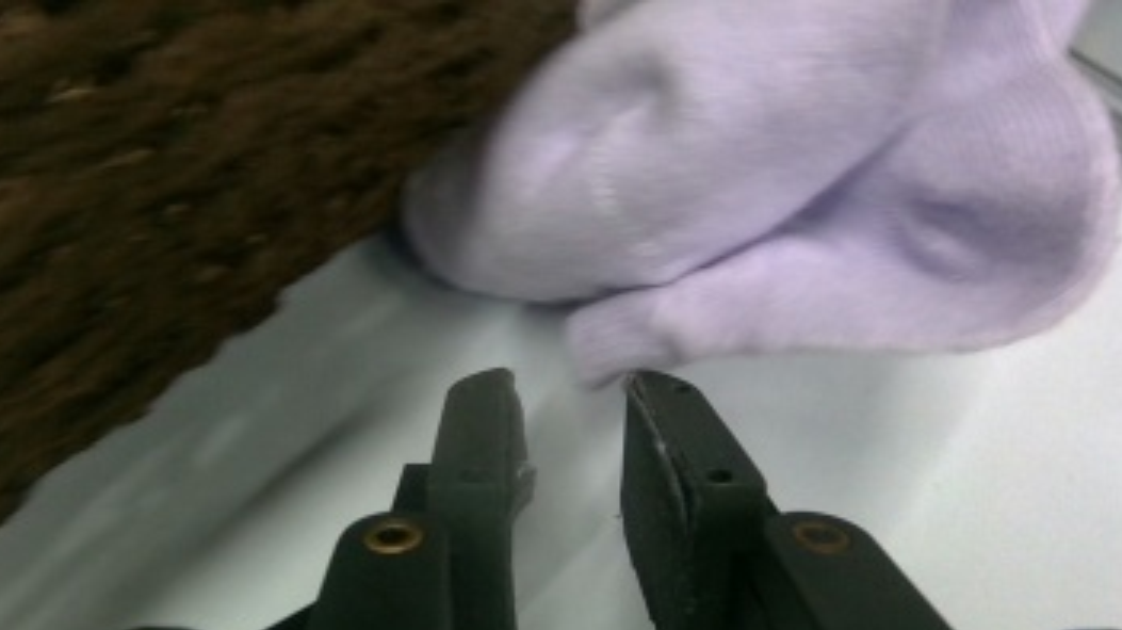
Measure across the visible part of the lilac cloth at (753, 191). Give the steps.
Real size: about 10.0 cm
Endpoints: (407, 191), (1117, 191)
Apparent size = 1117 - 407 = 710 px
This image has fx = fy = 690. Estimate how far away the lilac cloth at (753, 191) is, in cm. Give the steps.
Distance = focal length * real size / apparent size = 690 * 10.0 / 710 = 9.7 cm
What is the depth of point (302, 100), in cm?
9.8
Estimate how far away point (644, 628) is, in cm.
10.9
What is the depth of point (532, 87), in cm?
12.0
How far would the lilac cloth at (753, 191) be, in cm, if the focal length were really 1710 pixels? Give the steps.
Distance = focal length * real size / apparent size = 1710 * 10.0 / 710 = 24.1 cm
